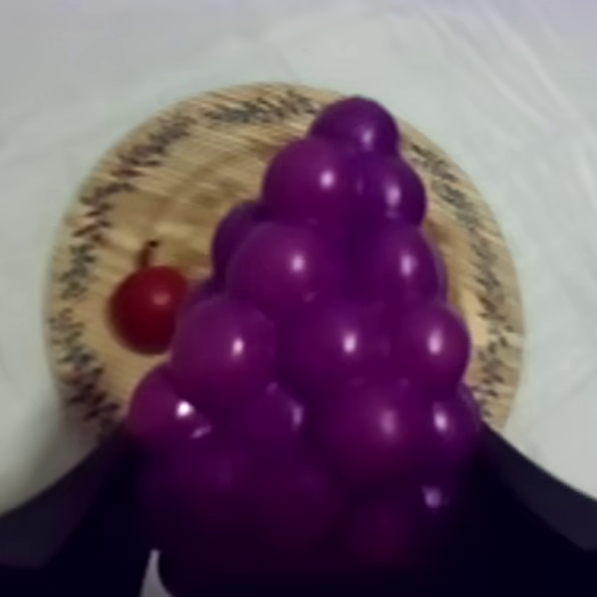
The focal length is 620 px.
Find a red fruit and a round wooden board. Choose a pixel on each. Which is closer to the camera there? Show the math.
Red fruit: pixel (150, 296), depth ≈ 34.9 cm
Round wooden board: pixel (183, 169), depth ≈ 41.7 cm
Compare the depths: 34.9 < 41.7
Closer: red fruit
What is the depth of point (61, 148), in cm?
41.3
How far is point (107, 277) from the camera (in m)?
0.39
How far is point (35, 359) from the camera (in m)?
0.37
